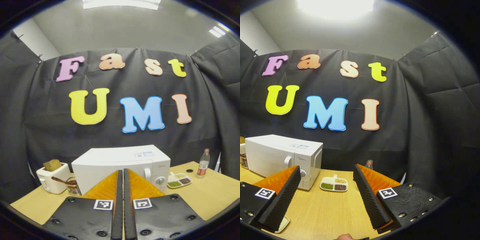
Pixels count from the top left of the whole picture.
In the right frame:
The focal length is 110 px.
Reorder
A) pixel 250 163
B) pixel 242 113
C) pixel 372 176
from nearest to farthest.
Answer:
pixel 372 176 < pixel 250 163 < pixel 242 113

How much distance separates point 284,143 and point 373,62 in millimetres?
1172

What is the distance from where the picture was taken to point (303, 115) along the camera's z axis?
766mm

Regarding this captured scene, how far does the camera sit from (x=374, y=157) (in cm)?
84.1

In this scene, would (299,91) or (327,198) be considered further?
(299,91)

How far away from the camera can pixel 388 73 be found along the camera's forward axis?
3.304ft

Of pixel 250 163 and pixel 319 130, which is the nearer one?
pixel 250 163

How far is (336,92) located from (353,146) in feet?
1.746

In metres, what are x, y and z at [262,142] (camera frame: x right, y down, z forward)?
(-0.463, 0.129, 0.345)

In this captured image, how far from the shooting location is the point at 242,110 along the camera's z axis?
21.71 inches

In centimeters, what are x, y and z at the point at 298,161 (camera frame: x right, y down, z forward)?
(-24.3, 20.2, 35.4)

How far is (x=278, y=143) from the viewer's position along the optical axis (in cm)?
40.3

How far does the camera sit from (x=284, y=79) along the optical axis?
747 millimetres

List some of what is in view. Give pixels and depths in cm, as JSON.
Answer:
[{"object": "microwave", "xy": [280, 155], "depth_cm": 33.6}]

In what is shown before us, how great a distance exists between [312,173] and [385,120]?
724 millimetres

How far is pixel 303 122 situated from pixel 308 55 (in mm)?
822

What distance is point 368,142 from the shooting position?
33.68 inches

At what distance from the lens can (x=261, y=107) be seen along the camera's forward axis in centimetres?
64.4
